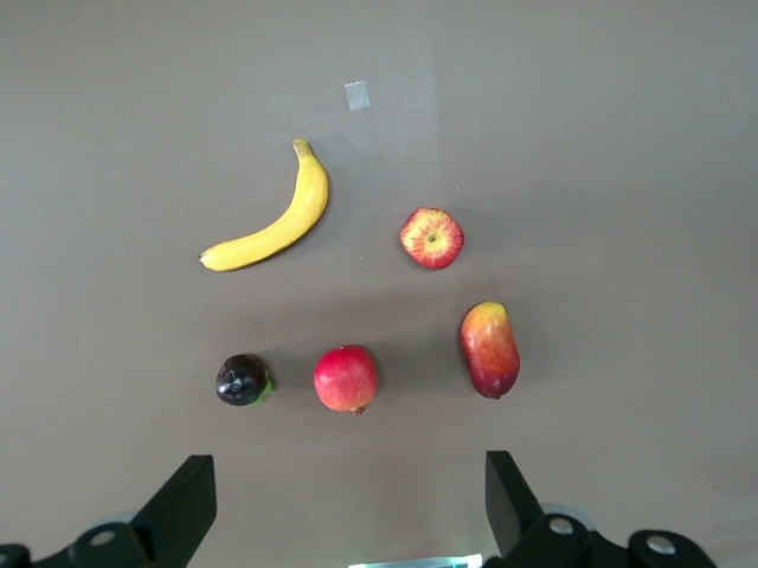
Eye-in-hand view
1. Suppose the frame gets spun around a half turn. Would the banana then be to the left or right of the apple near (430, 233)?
right
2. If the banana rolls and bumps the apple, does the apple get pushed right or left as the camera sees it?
right
